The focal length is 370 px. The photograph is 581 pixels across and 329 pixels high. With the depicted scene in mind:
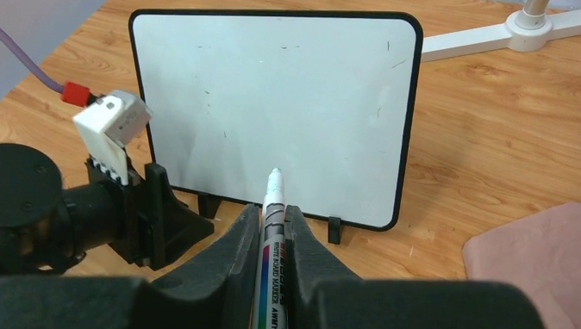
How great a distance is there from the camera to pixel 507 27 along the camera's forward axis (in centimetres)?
50.4

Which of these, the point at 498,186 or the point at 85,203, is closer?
the point at 85,203

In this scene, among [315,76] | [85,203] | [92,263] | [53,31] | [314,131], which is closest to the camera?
[85,203]

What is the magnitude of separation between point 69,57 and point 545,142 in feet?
2.571

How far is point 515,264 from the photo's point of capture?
0.357 metres

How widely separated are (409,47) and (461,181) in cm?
19.7

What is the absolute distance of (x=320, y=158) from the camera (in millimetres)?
373

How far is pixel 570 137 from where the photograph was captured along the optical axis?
42.9 cm

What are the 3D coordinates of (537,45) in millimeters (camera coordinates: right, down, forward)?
(334, -161, 498)

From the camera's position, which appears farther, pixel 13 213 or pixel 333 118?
pixel 333 118

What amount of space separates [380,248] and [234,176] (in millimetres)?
179

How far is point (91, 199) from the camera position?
304 millimetres

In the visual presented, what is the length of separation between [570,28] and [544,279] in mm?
356

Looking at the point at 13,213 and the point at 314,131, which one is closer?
the point at 13,213

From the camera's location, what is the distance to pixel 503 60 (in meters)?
0.505

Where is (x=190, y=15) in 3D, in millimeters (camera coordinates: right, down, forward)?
(-96, -144, 357)

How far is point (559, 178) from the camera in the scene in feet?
1.334

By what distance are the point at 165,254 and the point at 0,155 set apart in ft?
0.559

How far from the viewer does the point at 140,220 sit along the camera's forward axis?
1.069 feet

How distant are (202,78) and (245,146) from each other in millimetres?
83

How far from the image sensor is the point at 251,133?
0.389 m

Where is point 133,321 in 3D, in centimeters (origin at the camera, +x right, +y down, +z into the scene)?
(-1.5, 1.5, 3.6)

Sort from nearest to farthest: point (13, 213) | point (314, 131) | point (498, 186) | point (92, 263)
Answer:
point (13, 213) → point (314, 131) → point (498, 186) → point (92, 263)
